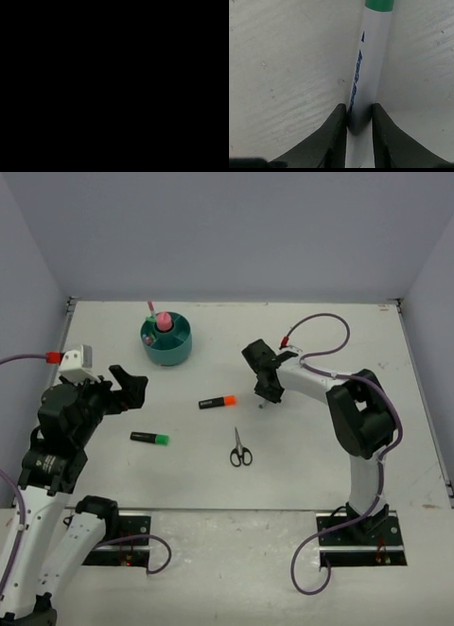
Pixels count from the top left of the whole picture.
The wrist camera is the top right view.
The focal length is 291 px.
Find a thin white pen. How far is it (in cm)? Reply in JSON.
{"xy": [371, 52], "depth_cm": 13.5}
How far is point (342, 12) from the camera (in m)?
0.136
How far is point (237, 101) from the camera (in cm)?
15.6
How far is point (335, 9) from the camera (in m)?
0.136
